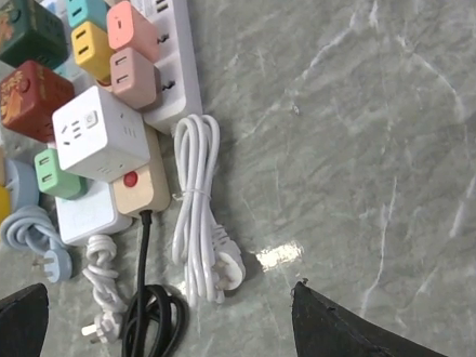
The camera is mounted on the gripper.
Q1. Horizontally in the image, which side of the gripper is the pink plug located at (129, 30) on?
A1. left

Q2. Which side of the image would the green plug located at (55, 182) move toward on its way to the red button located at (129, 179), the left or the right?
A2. right

